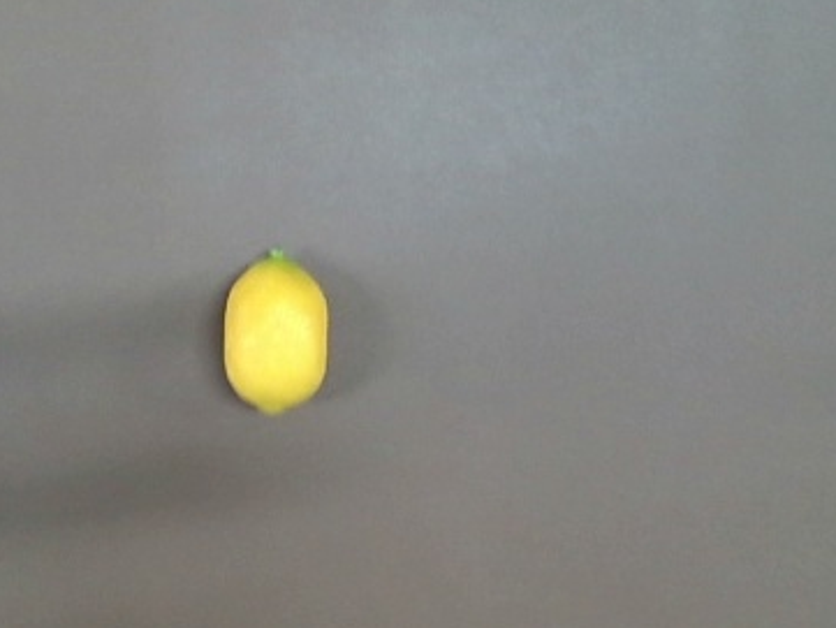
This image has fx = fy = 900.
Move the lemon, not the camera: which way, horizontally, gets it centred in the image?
right

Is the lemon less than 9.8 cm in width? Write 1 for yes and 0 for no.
1

